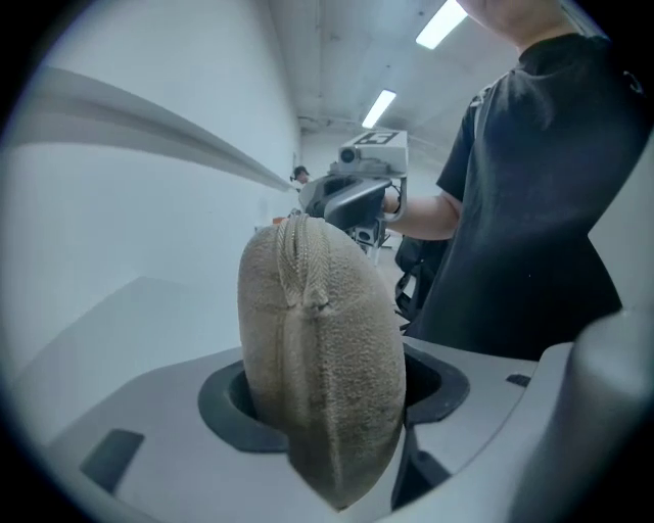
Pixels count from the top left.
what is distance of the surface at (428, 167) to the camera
350.7 centimeters
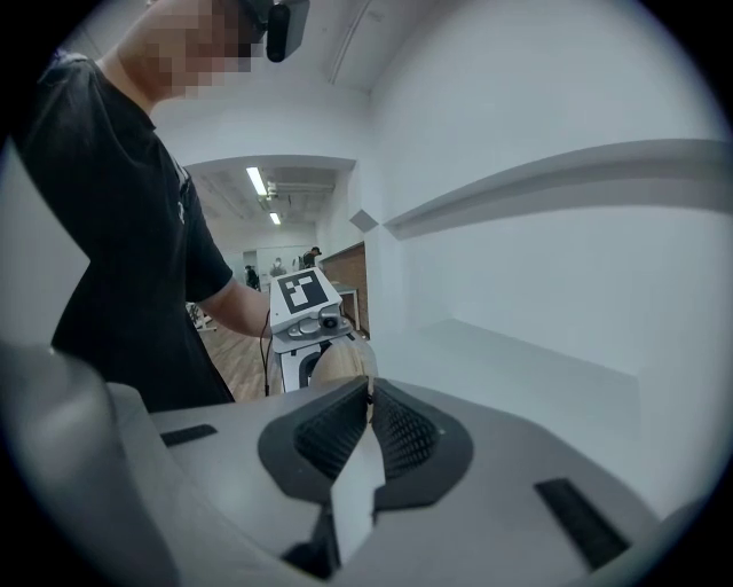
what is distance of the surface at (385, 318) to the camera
167.5 centimeters
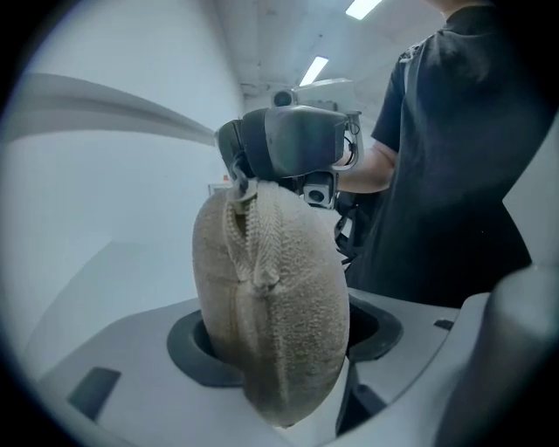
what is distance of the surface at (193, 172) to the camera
137.1 centimeters
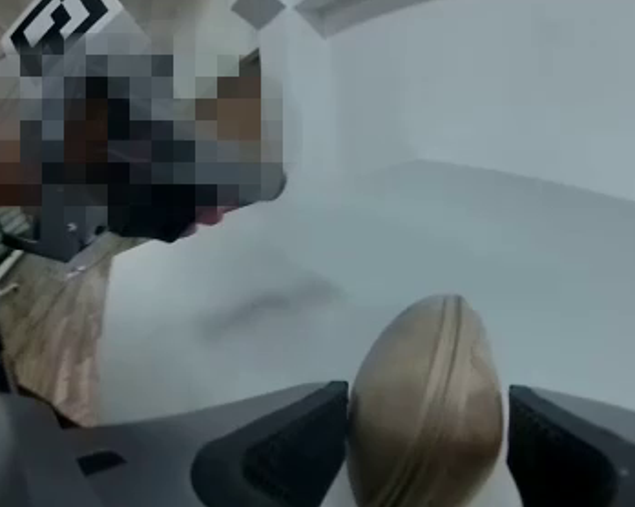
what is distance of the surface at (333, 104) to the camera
141.6 centimeters
